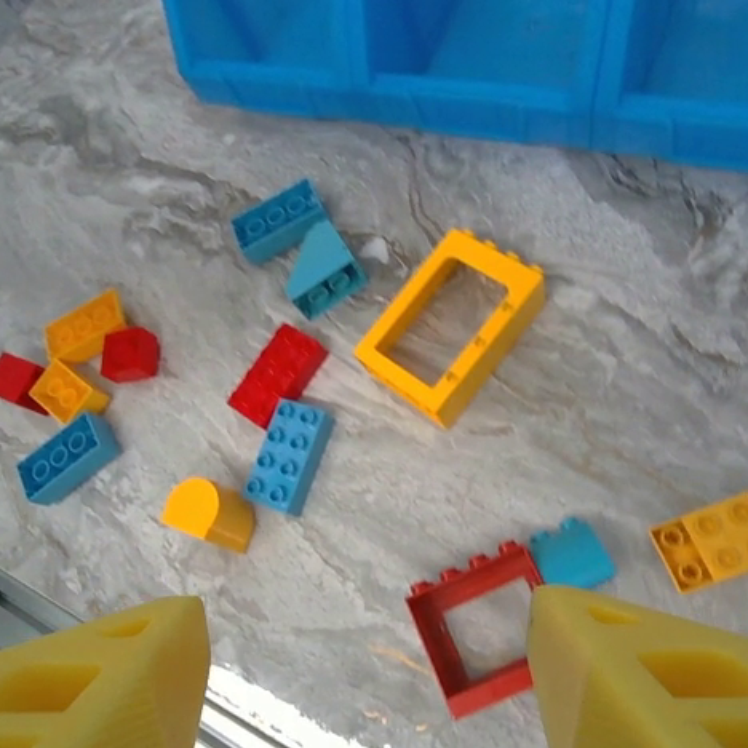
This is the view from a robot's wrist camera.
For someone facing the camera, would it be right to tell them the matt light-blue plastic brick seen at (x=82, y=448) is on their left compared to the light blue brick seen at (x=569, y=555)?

no

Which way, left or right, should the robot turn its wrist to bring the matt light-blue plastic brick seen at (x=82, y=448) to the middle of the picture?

left

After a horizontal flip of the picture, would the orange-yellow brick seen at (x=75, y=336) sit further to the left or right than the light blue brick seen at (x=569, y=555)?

right

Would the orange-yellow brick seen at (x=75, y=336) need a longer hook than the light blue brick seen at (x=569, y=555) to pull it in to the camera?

yes

